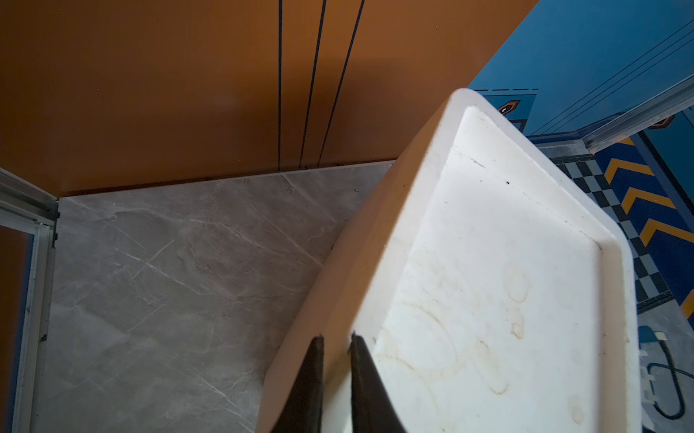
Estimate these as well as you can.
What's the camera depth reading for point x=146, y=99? 249mm, roughly.
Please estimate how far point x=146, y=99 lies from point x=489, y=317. 353mm
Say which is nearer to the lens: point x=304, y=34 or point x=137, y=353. The closer one is point x=304, y=34.
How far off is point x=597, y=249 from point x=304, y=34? Approximately 315mm.
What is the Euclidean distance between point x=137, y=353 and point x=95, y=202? It's about 205mm.
